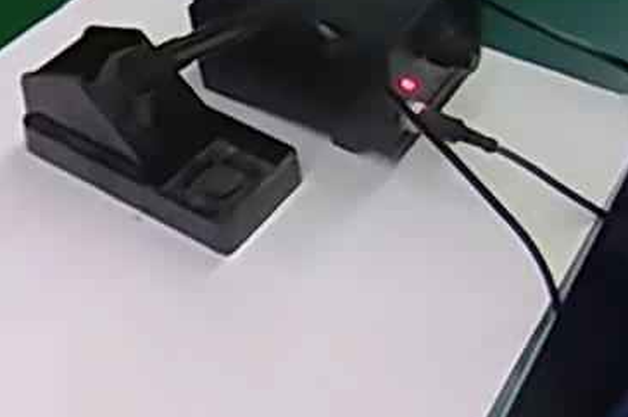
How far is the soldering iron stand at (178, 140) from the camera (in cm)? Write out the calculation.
Edges: (47, 61), (260, 226)
Physical size ≈ 15.6 cm
Apparent size = √((260 − 47)² + (226 − 61)²) = 269 px
Focal length ≈ 1050 px
Depth = focal length × physical size / apparent size = 1050 × 15.6 / 269 = 60.9 cm
